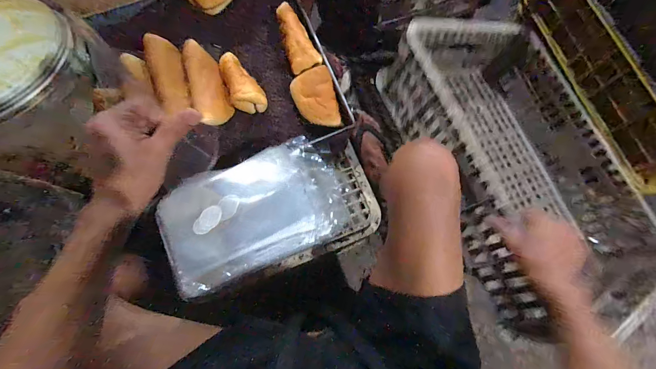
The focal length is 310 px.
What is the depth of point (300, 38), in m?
0.57
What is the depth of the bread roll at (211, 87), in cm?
55.2
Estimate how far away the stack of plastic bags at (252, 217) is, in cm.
54.2
